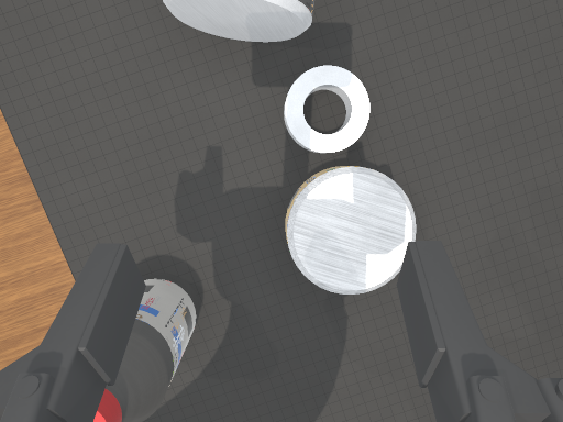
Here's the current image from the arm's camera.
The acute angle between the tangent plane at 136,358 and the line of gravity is 28 degrees.
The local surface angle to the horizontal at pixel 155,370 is 62 degrees.
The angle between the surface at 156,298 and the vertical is 0 degrees.
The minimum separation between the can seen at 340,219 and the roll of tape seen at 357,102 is 1.0 cm.
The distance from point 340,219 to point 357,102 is 7.8 cm.
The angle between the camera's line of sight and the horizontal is 82 degrees.
